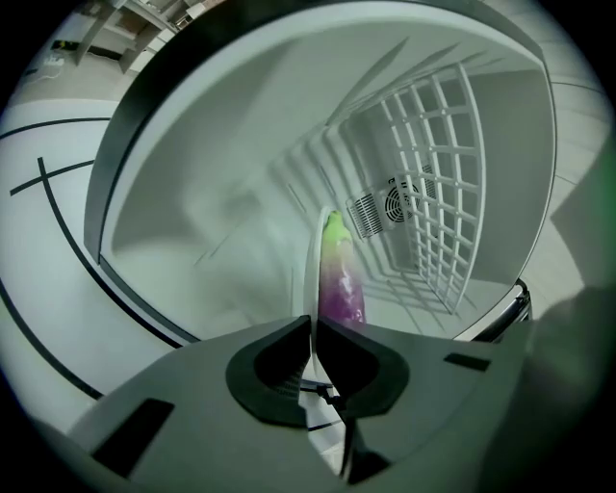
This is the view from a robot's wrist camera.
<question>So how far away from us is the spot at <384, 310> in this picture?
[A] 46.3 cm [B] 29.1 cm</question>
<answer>B</answer>
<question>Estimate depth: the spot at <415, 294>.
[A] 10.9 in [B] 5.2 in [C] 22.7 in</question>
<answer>A</answer>
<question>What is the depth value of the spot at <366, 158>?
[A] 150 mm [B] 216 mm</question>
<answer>B</answer>
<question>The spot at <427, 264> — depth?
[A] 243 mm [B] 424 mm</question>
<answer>A</answer>
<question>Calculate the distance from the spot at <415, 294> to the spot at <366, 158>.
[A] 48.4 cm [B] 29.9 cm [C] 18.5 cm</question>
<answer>B</answer>
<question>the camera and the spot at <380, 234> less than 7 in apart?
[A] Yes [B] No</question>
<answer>B</answer>
